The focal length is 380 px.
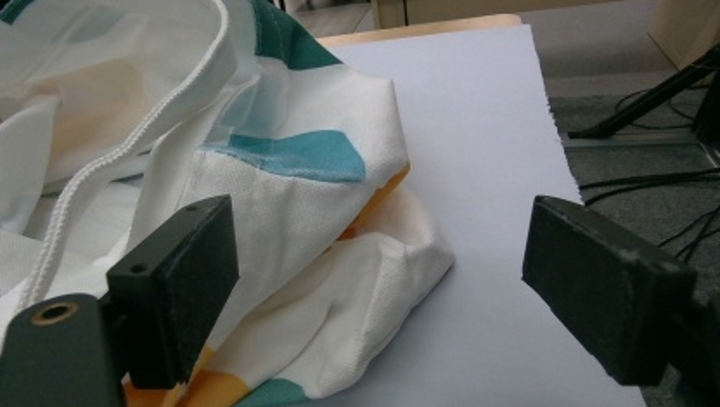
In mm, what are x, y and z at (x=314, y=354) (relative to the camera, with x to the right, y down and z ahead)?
(-18, 59, 148)

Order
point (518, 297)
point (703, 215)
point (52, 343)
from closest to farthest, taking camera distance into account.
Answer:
point (52, 343), point (518, 297), point (703, 215)

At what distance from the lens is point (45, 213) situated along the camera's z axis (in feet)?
0.849

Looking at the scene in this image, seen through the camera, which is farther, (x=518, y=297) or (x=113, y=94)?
(x=113, y=94)

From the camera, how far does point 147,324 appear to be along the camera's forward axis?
6.5cm

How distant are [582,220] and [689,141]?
1.445 meters

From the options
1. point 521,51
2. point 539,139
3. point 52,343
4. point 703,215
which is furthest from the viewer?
point 703,215

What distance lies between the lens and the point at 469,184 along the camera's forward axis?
21.3 cm

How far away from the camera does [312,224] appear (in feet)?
0.467

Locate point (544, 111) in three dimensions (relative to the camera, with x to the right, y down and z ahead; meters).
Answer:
(0.124, -0.062, 0.252)

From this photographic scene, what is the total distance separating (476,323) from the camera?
0.152m

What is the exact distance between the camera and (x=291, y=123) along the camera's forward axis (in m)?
0.212

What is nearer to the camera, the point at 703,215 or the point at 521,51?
the point at 521,51

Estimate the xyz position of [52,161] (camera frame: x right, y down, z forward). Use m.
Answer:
(-0.223, -0.030, 0.270)

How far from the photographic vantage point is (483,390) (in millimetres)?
132

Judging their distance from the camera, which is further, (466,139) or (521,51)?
(521,51)

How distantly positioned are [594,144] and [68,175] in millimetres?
1395

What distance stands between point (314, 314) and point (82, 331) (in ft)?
0.344

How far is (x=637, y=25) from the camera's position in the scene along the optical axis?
1.847 meters

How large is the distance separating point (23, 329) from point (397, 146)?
138mm

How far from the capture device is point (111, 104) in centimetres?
29.3

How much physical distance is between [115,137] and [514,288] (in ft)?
0.971
